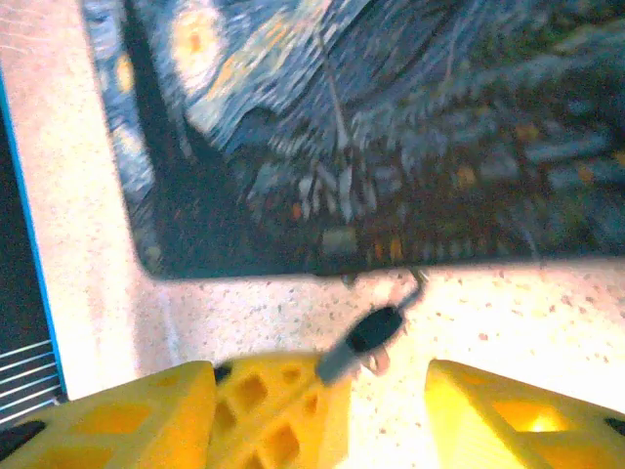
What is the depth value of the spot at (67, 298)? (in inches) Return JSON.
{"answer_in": 18.0}
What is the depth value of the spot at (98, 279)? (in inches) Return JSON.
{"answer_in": 14.9}
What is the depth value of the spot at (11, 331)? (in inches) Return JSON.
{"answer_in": 21.6}
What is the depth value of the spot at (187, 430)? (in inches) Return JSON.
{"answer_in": 3.0}
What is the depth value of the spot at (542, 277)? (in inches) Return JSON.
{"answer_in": 4.7}
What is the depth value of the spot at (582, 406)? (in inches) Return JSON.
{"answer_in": 2.6}
